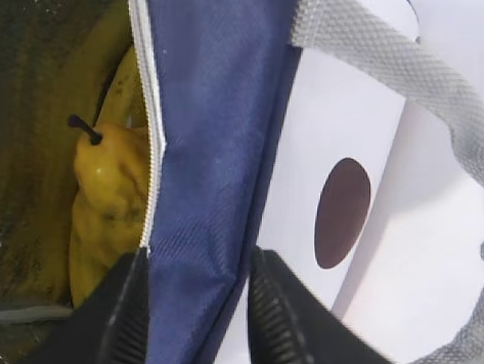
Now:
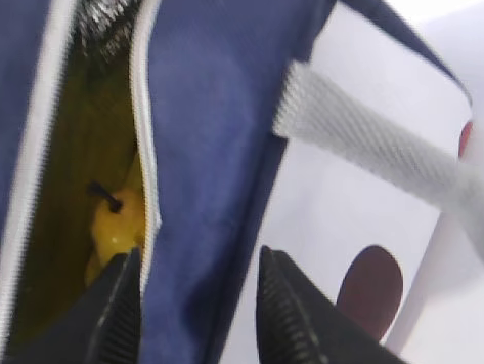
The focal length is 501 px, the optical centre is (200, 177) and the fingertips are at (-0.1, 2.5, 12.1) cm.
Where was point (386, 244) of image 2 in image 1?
[357, 155]
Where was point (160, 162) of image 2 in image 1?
[163, 84]
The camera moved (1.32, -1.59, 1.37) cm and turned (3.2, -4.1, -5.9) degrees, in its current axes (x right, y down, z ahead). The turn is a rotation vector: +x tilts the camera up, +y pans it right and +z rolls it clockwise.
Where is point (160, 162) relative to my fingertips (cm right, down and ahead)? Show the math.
Same point in image 1: (163, 84)
Lens distortion: small
Without the rotation = (163, 84) rotated by (-3.2, 4.1, 5.9) degrees = (207, 111)
Disparity in y = 111 - 162 = -51 px
Pixels from centre = 111 - 177 = -66 px
Depth = (focal length · move down - pixels from centre · move ahead) / disparity = (501 · (-1.59) - (-66) · 1.37) / (-51) = (-796.59 - (-90.42)) / (-51) = -706.17 / (-51) = 13.8 cm
Right of the camera = (x - centre x) · depth / focal length = (160 - 200) · 13.8 / 501 = -1.1 cm
Down from the camera = (y - centre y) · depth / focal length = (162 - 177) · 13.8 / 501 = -0.4 cm
Offset = (right, down, depth) - fingertips = (-1.1, -0.4, 13.8) - (-0.1, 2.5, 12.1) = (-1.0, -2.9, 1.7) cm
Is that point where the fingertips would close? no
